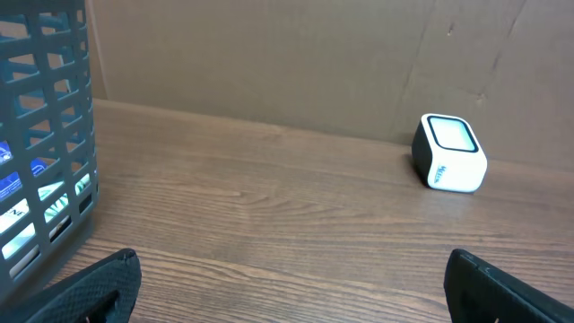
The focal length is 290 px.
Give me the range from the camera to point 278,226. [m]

Approximately 0.358 m.

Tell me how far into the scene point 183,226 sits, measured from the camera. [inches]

Approximately 13.4 in.

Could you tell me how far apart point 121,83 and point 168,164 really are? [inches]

Approximately 13.5 in.

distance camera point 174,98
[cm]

Approximately 66.0 cm.

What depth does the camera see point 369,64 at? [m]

Approximately 0.565 m.

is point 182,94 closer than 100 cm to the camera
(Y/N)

Y.

